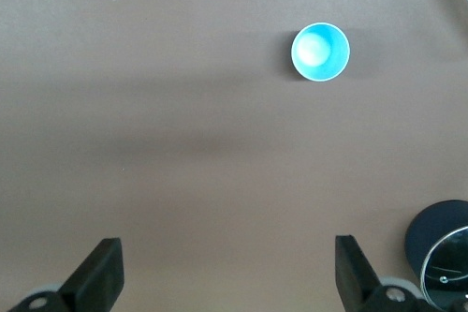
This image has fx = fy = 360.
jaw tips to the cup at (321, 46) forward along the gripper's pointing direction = 16in
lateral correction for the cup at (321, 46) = right
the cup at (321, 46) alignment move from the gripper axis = right 5in, up 4in
